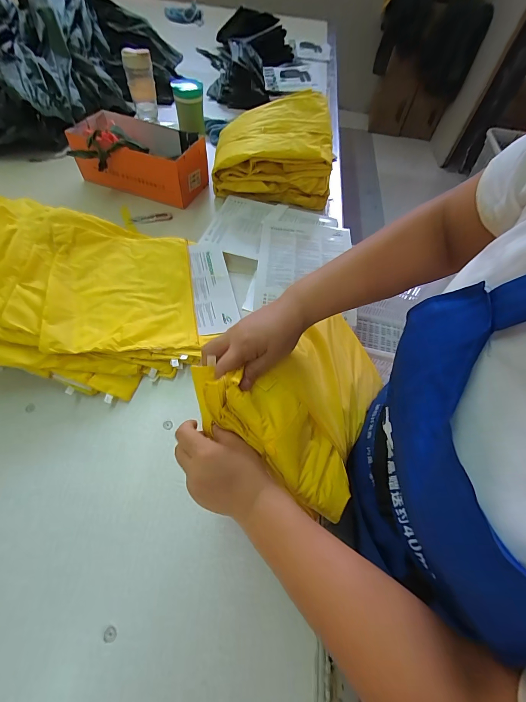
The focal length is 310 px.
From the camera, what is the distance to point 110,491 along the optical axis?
0.44m

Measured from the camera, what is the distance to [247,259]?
0.68 m

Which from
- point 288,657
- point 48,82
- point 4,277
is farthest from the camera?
point 48,82

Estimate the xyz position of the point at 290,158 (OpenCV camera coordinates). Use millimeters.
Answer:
(67, -464, 748)

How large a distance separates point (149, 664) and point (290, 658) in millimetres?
157

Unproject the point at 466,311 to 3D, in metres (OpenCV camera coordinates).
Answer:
(0.135, -0.026, 0.207)

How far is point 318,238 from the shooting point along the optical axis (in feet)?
2.42

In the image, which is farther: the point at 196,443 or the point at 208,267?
the point at 208,267

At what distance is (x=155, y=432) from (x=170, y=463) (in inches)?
2.26

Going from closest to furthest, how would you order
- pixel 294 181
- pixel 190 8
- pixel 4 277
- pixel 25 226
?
pixel 4 277 → pixel 25 226 → pixel 294 181 → pixel 190 8

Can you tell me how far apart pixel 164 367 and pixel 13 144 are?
0.82 m

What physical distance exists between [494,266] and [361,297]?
17.5 cm

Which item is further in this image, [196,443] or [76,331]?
[76,331]

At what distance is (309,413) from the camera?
14.79 inches

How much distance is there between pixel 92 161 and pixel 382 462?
90.8cm

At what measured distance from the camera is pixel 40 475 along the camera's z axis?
44.0 centimetres

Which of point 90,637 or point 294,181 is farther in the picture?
point 294,181

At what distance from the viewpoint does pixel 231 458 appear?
317mm

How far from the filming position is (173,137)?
785 mm

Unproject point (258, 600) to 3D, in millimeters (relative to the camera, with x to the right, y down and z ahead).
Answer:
(-6, 300, 373)

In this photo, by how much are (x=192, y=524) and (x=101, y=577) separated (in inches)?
4.74

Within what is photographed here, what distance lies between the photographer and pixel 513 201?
0.24 m

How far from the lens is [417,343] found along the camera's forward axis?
236mm
